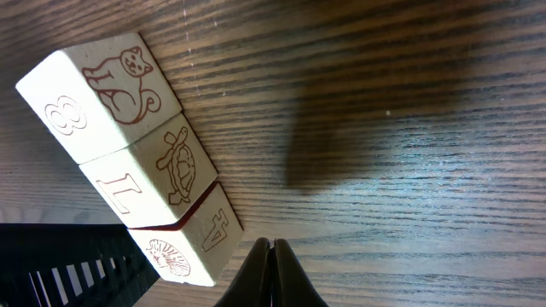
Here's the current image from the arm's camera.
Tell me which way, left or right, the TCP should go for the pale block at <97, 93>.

left

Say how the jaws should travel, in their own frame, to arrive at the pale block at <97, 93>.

4.9 cm to the left, then 5.4 cm up, then 0.6 cm forward

